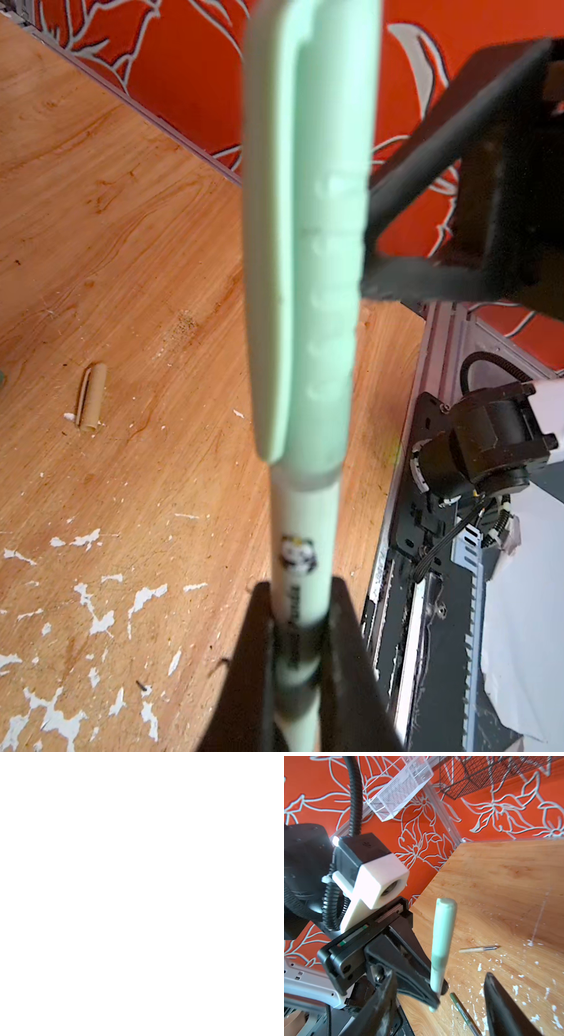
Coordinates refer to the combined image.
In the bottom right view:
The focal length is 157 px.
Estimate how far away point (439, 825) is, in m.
0.877
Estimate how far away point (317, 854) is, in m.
0.159
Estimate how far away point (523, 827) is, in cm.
62.5
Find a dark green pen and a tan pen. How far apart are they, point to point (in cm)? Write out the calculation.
Dark green pen: pixel (464, 1012), depth ~ 36.8 cm
Tan pen: pixel (478, 949), depth ~ 44.6 cm
Gap across the image ~ 12.5 cm
Depth gap = 44.6 - 36.8 = 7.8 cm
Total distance = sqrt(gap across the image**2 + depth gap**2) = sqrt(12.5**2 + 7.8**2) = 14.7 cm
